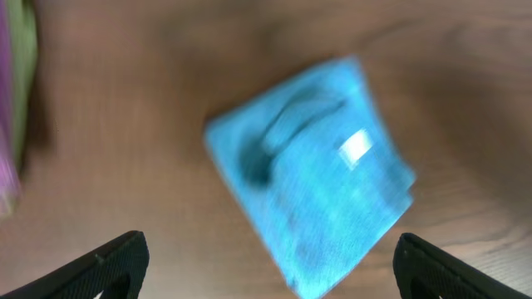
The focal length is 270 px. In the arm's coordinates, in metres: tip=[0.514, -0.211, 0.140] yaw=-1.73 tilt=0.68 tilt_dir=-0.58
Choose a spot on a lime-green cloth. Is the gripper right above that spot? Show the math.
Lime-green cloth: at (21, 17)
Spot straight below the gripper: (213, 213)
Offset right in the picture ≈ -0.145 m
Offset up in the picture ≈ 0.143 m
Picture right, in the arm's axes = (cos(yaw), sin(yaw)) = (cos(-1.73), sin(-1.73)) = (-0.159, -0.987)
Picture up, in the arm's axes = (-sin(yaw), cos(yaw)) = (0.987, -0.159)
Move = offset right × picture right + offset up × picture up = -0.145 × (-0.159, -0.987) + 0.143 × (0.987, -0.159) = (0.164, 0.120) m
New position = tip + move = (0.514, -0.211) + (0.164, 0.120) = (0.678, -0.091) m
Length of the move = √(0.164² + 0.120²) = 0.203 m
Lined up (within 0.02 m)? 0.203 ≥ 0.02, so no
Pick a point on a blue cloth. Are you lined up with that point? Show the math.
Blue cloth: at (317, 174)
Spot straight below the gripper: (213, 213)
Offset right in the picture ≈ 0.089 m
Offset up in the picture ≈ 0.036 m
Picture right, in the arm's axes = (cos(yaw), sin(yaw)) = (cos(-1.73), sin(-1.73)) = (-0.159, -0.987)
Picture up, in the arm's axes = (-sin(yaw), cos(yaw)) = (0.987, -0.159)
Move = offset right × picture right + offset up × picture up = 0.089 × (-0.159, -0.987) + 0.036 × (0.987, -0.159) = (0.021, -0.094) m
New position = tip + move = (0.514, -0.211) + (0.021, -0.094) = (0.535, -0.305) m
Length of the move = √(0.021² + (-0.094)²) = 0.096 m
Lined up (within 0.02 m)? 0.096 ≥ 0.02, so no
